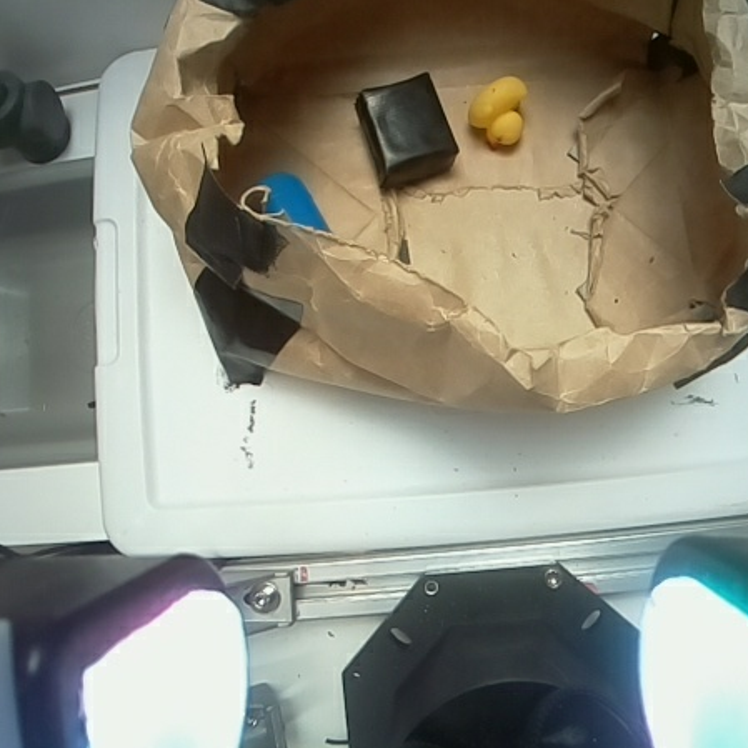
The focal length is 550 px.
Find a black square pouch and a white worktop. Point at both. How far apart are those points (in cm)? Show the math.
Black square pouch: pixel (407, 130), depth: about 27.9 cm
White worktop: pixel (420, 470), depth: about 28.3 cm
Gap across the image: about 17.5 cm
Depth gap = 28.3 - 27.9 = 0.4 cm
Total distance = sqrt(gap across the image^2 + depth gap^2) = sqrt(17.5^2 + 0.4^2) = 17.5 cm
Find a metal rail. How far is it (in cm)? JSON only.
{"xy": [370, 582], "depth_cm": 27.9}
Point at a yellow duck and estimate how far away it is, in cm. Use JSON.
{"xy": [495, 109], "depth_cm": 28.5}
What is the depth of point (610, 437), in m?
0.283
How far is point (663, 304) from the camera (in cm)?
29.0
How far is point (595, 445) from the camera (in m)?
0.282
